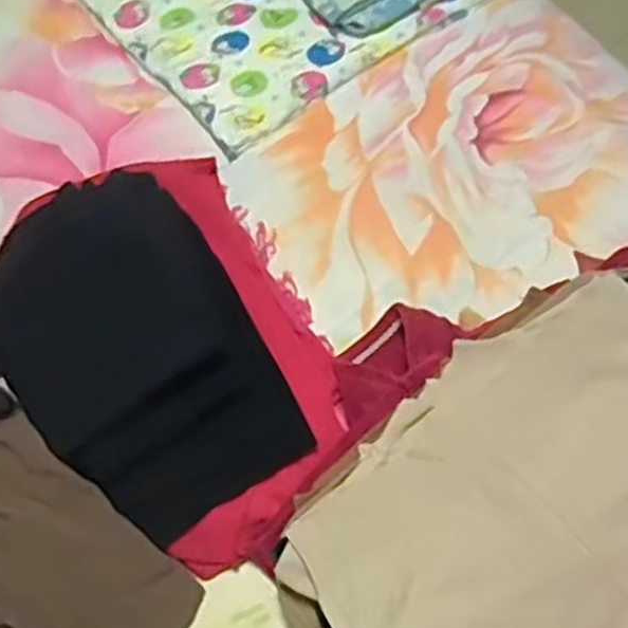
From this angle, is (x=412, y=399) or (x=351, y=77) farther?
(x=351, y=77)

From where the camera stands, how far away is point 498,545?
0.643 m

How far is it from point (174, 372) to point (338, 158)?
343mm

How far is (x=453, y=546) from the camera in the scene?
64.5 cm

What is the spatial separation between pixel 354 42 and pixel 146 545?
2.049ft

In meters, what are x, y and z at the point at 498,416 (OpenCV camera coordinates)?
(0.163, 0.091, 0.687)

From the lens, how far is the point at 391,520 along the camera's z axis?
0.658 meters

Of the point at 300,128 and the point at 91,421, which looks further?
the point at 300,128

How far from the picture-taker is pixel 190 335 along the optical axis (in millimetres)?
741

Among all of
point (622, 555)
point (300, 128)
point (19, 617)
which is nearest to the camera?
point (622, 555)

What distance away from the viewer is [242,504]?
2.392 feet

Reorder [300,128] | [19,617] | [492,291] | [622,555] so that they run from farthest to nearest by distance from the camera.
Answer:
1. [300,128]
2. [492,291]
3. [19,617]
4. [622,555]

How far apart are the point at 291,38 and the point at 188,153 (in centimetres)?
18.8

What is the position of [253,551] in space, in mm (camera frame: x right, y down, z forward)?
(-57, 224, 722)

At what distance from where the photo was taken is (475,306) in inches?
33.53

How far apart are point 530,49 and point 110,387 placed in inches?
25.52

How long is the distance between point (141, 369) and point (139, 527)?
0.149 metres

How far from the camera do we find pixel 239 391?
0.744m

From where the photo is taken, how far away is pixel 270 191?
924 mm

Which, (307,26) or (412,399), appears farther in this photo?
(307,26)

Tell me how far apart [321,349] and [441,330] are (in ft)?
0.403

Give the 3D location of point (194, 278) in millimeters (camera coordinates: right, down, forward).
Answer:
(-112, -29, 763)

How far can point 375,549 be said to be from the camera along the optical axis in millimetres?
648
